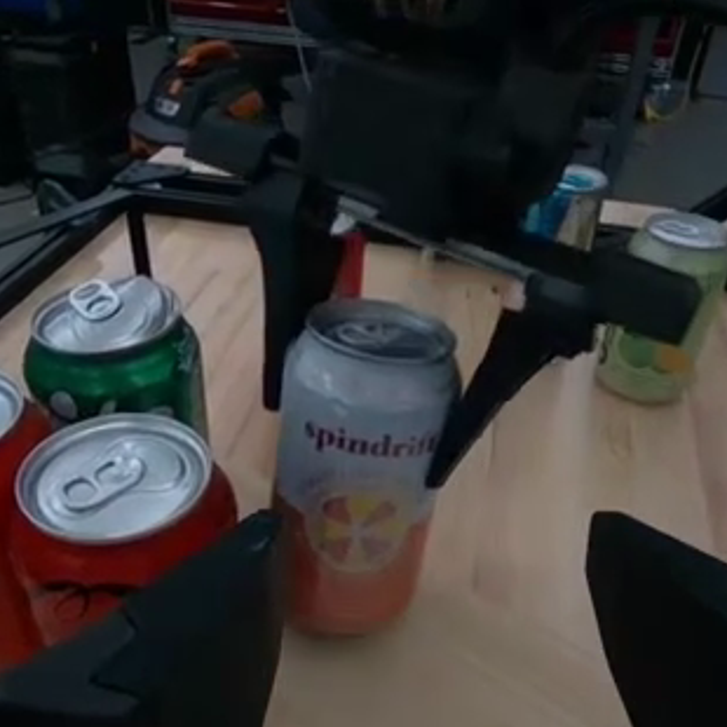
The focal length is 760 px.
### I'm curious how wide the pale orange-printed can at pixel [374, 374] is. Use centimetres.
Approx. 5.4 centimetres

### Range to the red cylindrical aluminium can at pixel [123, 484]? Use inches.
Approx. 8.7 inches

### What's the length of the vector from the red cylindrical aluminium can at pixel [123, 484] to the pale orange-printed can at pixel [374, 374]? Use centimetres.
Approx. 8.8 centimetres

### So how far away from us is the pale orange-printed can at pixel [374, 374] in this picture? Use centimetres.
Approx. 25.7 centimetres

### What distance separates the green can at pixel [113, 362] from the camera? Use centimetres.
Approx. 27.7 centimetres

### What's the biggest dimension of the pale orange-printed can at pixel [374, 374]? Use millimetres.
Approx. 135 millimetres

